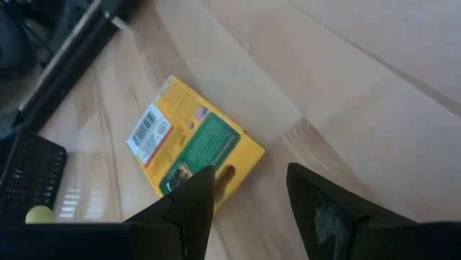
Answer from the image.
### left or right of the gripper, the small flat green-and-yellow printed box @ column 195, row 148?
left

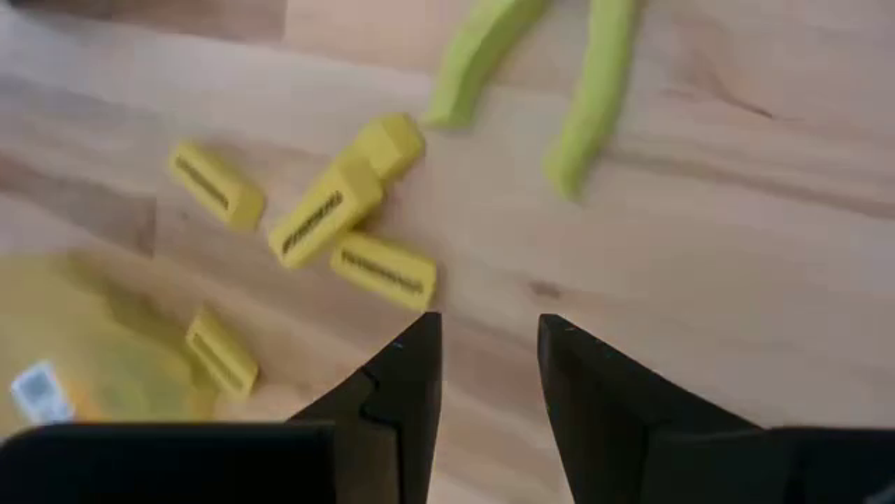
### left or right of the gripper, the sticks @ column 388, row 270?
left

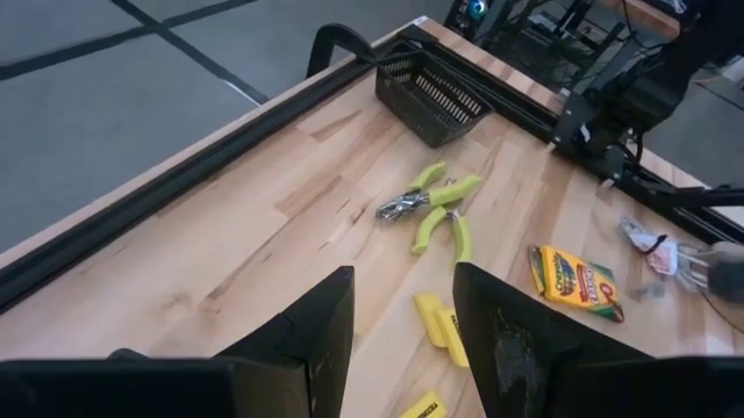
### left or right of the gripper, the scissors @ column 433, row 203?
right

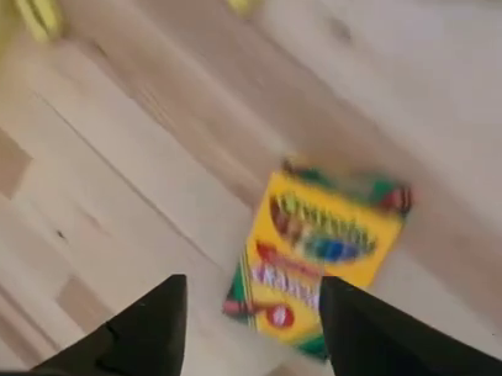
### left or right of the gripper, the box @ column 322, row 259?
right

